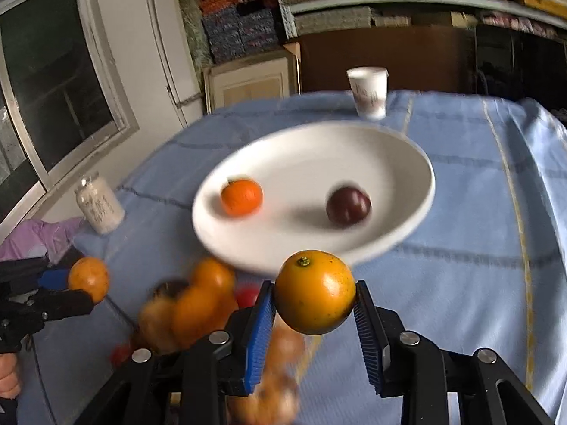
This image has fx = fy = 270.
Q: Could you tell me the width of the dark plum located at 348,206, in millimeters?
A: 39
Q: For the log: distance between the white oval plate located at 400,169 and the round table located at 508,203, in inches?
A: 5.3
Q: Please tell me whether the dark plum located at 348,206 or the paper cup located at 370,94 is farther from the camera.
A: paper cup
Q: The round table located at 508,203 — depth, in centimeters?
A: 23.7
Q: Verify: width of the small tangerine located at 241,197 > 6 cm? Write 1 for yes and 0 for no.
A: 0
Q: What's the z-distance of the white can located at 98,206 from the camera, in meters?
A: 0.307
